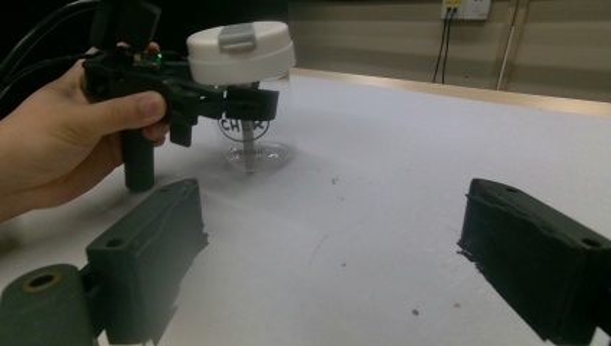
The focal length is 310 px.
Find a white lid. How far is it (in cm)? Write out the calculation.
Pixel: (242, 54)
Endpoints: (189, 60), (293, 47)
Apparent size = sqrt((293 - 189)^2 + (60 - 47)^2) = 105 px
Actual size ≈ 7.6 cm
Distance from the camera = focal length * actual size / apparent size = 310 * 7.6 / 105 = 22.4 cm
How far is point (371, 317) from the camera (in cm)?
15.8
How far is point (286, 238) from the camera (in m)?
0.210
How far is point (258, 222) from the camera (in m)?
0.226
